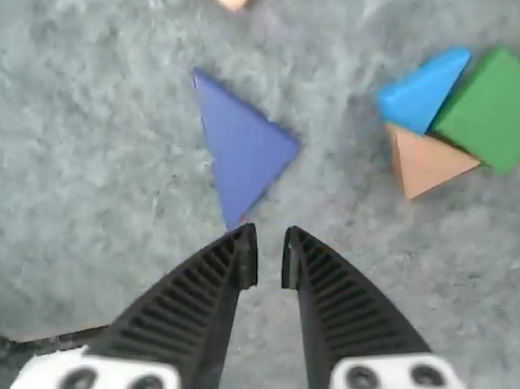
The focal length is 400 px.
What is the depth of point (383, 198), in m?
0.17
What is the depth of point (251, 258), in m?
0.12
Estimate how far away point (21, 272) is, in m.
0.19
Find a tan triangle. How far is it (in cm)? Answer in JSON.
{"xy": [429, 161], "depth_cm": 15.2}
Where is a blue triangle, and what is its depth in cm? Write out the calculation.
Location: (251, 149)
Edge pixels: (209, 150), (286, 134)
Size in pixels = √((286 − 209)² + (150 − 134)²) = 79 px
True size ≈ 3.2 cm
Distance from the camera = focal length × true size / size in pixels = 400 × 3.2 / 79 = 16.2 cm
